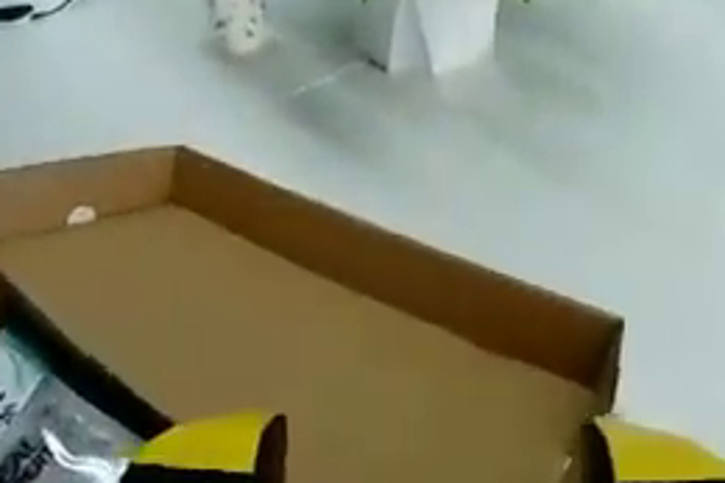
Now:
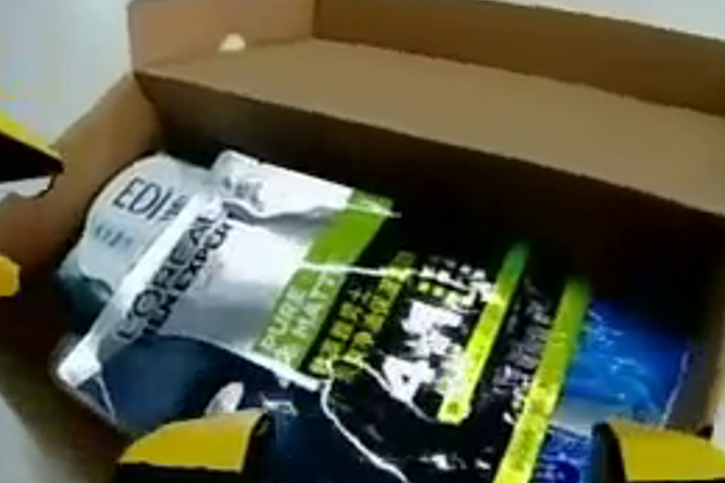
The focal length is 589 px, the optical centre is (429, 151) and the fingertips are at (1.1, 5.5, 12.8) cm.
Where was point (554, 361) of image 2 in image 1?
out of view
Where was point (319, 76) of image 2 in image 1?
[157, 276]
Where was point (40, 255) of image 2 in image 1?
out of view
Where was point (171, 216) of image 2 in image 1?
[3, 423]
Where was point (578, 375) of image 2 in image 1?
out of view
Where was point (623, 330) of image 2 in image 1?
out of view
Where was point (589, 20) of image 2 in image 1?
[429, 257]
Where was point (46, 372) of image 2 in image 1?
out of view
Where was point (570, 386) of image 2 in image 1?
out of view
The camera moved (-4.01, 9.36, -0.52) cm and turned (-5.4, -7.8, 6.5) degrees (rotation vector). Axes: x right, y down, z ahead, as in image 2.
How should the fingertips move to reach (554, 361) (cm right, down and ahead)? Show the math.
Match in image 1: out of view, so can't triangulate
Depth ~ 16.2 cm
Right of the camera ~ 3.7 cm
Down from the camera ~ 6.1 cm
From the fingertips = (right, down, depth) - fingertips = (3.7, 6.1, 16.2) - (1.1, 5.5, 12.8) = (2.6, 0.6, 3.4) cm
Between the fingers? no
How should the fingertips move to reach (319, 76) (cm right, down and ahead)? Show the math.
Match in image 1: (157, 276)
Lens distortion: too large to triangulate
Depth ~ 28.5 cm
Right of the camera = (x - centre x) * depth / focal length = (319 - 429) * 28.5 / 589 = -5.3 cm
Down from the camera = (y - centre y) * depth / focal length = (76 - 151) * 28.5 / 589 = -3.6 cm
From the fingertips = (right, down, depth) - fingertips = (-5.3, -3.6, 28.5) - (1.1, 5.5, 12.8) = (-6.4, -9.1, 15.7) cm
Between the fingers? no
